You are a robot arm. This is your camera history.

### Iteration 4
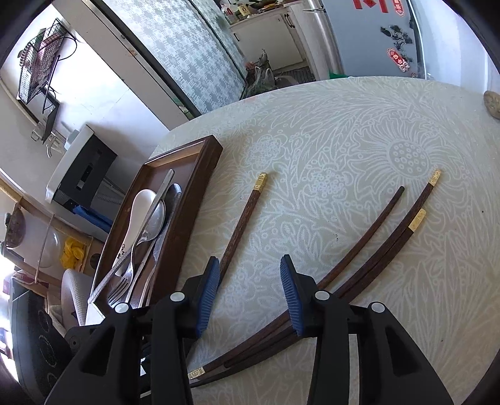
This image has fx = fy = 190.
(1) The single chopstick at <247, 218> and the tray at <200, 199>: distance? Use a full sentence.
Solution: The distance of the single chopstick at <247, 218> from the tray at <200, 199> is about 72 mm.
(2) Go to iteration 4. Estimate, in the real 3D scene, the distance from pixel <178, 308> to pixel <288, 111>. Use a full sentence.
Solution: The Euclidean distance from pixel <178, 308> to pixel <288, 111> measures 267 mm.
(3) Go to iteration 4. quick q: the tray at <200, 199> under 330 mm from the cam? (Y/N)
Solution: Y

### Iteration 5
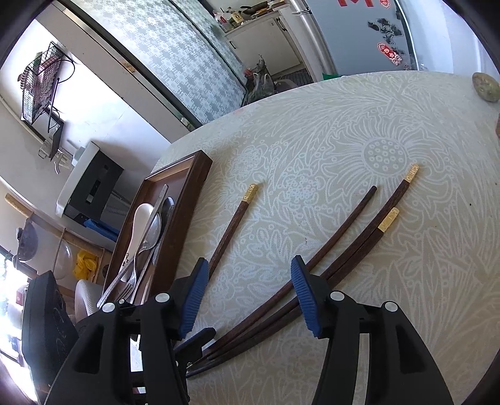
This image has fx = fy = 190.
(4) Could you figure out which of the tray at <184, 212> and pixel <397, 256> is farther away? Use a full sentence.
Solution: Comparing how far the tray at <184, 212> and pixel <397, 256> are from the camera, the farther is the tray at <184, 212>.
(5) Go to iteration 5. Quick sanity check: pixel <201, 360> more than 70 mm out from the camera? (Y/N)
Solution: Y

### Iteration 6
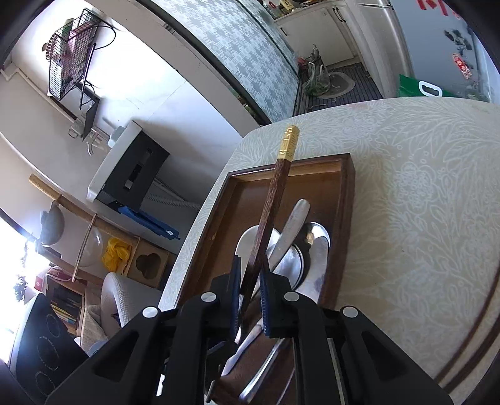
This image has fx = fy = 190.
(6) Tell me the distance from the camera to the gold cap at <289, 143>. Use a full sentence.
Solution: In this image, the depth of the gold cap at <289, 143> is roughly 107 mm.

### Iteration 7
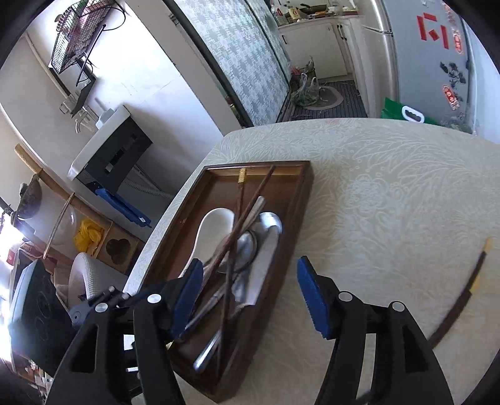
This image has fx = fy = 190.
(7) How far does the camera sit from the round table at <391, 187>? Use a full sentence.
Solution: The z-distance from the camera to the round table at <391, 187> is 179 mm.
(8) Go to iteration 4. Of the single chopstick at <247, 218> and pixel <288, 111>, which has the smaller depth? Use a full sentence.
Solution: Of the single chopstick at <247, 218> and pixel <288, 111>, nearest the camera position is the single chopstick at <247, 218>.
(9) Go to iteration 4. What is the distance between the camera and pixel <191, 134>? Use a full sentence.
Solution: Seen from the camera, pixel <191, 134> lies at a depth of 348 mm.
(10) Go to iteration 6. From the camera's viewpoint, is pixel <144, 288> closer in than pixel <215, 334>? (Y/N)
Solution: N
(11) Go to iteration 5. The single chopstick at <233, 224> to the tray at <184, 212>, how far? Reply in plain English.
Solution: Straight-line distance, the single chopstick at <233, 224> to the tray at <184, 212>: 76 mm.
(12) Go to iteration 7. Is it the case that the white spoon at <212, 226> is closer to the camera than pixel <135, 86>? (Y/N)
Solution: Y
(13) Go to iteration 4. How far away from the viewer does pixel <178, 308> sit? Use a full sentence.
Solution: The scene depth at pixel <178, 308> is 70 mm.
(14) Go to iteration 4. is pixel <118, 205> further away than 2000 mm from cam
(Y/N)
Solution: N
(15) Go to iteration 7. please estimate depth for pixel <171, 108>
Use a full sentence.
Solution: Measured from the camera, pixel <171, 108> is 608 mm away.
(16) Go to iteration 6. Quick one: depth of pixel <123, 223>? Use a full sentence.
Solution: From the lens, pixel <123, 223> is about 988 mm away.
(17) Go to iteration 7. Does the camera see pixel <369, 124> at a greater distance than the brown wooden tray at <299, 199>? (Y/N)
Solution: Y
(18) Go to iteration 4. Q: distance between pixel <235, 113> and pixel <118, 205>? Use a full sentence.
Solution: The segment joining pixel <235, 113> and pixel <118, 205> has a length of 1049 mm.
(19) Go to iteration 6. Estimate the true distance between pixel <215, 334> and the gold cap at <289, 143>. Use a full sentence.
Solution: Going straight from pixel <215, 334> to the gold cap at <289, 143> covers 106 mm.
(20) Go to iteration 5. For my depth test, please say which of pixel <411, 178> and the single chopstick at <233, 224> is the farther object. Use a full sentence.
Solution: Of pixel <411, 178> and the single chopstick at <233, 224>, the one sitting further away is the single chopstick at <233, 224>.
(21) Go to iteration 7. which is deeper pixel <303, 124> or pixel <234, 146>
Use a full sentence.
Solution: Out of pixel <303, 124> and pixel <234, 146>, the one further from the camera is pixel <234, 146>.
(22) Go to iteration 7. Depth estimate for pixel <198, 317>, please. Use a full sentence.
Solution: Looking through the camera, pixel <198, 317> is about 183 mm away.
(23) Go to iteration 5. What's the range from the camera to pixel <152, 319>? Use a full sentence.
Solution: From the lens, pixel <152, 319> is about 62 mm away.
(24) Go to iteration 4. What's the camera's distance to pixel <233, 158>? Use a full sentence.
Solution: The scene depth at pixel <233, 158> is 241 mm.
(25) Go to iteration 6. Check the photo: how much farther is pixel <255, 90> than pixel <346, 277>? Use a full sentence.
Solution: Seen from the camera, pixel <255, 90> lies further off than pixel <346, 277> by about 674 mm.
